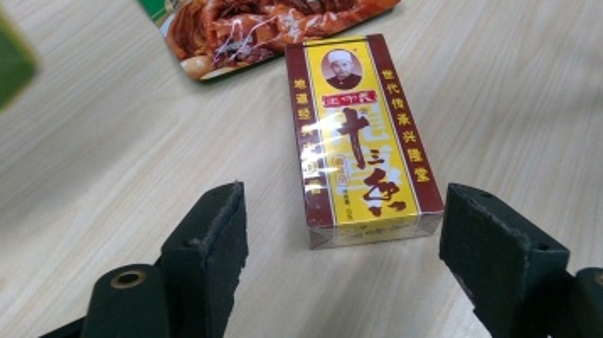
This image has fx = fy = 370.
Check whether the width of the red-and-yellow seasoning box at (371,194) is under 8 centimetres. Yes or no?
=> Yes.
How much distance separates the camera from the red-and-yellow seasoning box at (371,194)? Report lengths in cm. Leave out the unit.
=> 15.8
